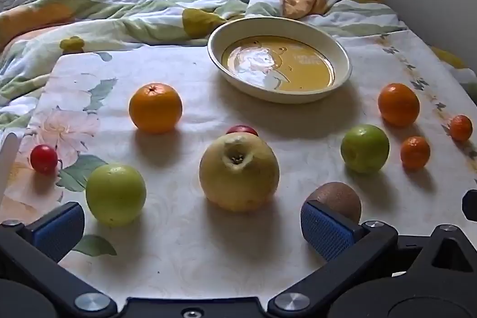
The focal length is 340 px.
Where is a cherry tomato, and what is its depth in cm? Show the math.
Pixel: (44, 159)
Endpoints: (40, 173), (47, 144)
Size in pixels = sqrt((47 - 40)^2 + (173 - 144)^2) = 30 px
Physical size: about 3.0 cm
Distance = focal length * physical size / size in pixels = 340 * 3.0 / 30 = 34.0 cm
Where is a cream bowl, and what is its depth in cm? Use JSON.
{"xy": [241, 28], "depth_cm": 50.2}
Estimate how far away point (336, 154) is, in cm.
35.0
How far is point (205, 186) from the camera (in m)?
0.290
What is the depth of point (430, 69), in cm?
47.0
